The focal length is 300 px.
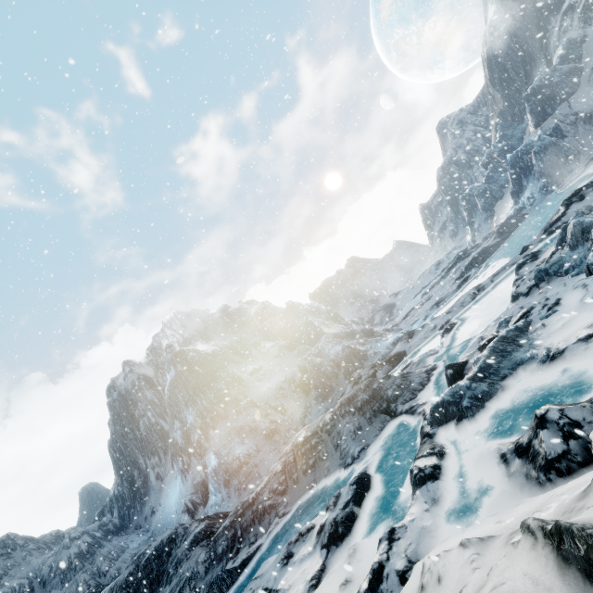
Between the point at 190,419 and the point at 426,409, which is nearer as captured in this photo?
the point at 426,409

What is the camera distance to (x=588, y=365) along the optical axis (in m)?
5.73

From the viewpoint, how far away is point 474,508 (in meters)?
5.16

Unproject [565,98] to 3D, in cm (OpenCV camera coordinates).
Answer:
(3018, -2218, 3325)

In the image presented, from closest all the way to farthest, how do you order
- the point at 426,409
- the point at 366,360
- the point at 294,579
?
the point at 294,579
the point at 426,409
the point at 366,360

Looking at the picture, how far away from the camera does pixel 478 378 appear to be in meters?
7.93

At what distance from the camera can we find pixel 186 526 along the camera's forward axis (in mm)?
15484

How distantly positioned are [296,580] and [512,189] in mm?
43065

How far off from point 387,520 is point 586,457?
451 centimetres

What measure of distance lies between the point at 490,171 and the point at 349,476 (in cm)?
5436

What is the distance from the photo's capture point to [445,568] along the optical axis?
3.68m

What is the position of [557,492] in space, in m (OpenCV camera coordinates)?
(3.40, 2.55, 3.87)

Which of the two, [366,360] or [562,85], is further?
[562,85]

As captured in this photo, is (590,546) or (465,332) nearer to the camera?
(590,546)

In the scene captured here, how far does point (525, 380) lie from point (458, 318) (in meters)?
11.4

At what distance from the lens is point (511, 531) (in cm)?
365

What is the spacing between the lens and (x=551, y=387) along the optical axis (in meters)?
6.21

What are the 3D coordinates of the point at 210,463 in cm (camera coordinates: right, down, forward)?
(-712, 1389, 2462)

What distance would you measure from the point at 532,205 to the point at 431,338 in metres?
24.6

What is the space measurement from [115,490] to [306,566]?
148 ft

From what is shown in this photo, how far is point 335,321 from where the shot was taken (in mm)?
48219

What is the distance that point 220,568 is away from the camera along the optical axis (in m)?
12.0

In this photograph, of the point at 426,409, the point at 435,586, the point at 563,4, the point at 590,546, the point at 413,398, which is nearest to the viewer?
the point at 590,546
